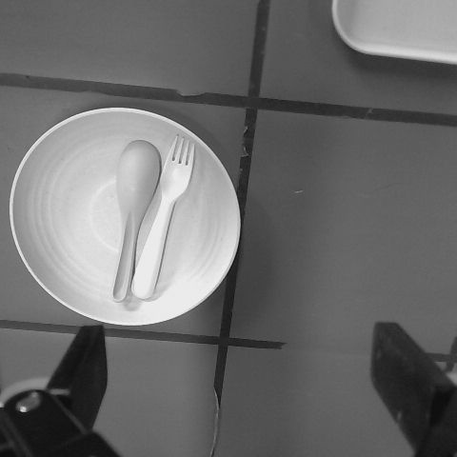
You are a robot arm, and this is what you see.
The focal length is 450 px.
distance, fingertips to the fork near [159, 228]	25 cm.
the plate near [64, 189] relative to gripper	Left: 14 cm / up: 2 cm / forward: 24 cm.
